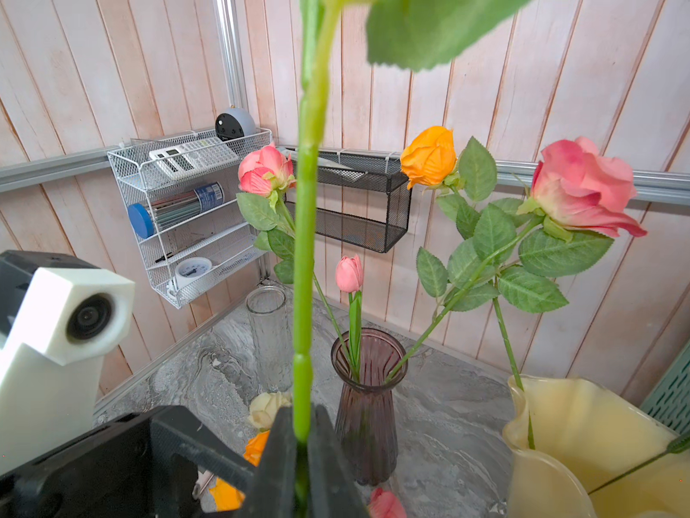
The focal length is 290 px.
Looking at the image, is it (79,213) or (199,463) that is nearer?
(199,463)

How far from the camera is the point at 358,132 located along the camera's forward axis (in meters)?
0.666

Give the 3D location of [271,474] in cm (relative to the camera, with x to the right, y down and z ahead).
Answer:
(-1.7, 4.5, 6.4)

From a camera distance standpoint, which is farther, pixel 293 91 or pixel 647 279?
pixel 293 91

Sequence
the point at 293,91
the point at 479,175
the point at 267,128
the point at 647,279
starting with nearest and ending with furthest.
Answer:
the point at 479,175 < the point at 647,279 < the point at 293,91 < the point at 267,128

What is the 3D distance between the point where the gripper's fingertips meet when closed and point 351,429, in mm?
389

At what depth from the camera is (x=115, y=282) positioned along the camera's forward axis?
0.365 ft

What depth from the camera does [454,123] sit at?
56.1 centimetres

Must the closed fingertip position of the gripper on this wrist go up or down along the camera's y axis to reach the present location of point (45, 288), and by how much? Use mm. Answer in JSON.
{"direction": "up", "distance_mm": 39}

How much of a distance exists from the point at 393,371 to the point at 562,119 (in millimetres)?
437

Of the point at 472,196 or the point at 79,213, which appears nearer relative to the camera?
the point at 472,196

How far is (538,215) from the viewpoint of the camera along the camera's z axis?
0.874 ft

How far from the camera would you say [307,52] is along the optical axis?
0.196 feet

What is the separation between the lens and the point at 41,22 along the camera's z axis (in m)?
0.374

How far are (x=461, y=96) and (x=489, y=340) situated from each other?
1.534 feet

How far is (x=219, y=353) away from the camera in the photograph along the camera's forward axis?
67.3cm

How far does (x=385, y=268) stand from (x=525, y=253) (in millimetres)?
489

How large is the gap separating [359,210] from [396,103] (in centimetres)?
23.9

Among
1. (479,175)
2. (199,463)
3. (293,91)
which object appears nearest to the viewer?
(199,463)

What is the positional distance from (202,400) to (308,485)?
0.614 meters

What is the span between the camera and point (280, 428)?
0.080 meters

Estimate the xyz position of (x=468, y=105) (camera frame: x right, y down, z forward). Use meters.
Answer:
(0.209, -0.251, 0.539)

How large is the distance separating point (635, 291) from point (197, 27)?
922mm

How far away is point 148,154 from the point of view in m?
0.487

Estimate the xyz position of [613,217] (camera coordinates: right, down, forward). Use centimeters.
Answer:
(19.4, -2.9, 24.4)

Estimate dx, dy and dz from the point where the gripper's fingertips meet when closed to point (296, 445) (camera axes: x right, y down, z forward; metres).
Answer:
(0.000, -0.004, -0.020)

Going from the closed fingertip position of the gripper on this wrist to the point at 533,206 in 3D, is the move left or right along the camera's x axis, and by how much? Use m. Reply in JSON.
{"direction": "right", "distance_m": 0.167}
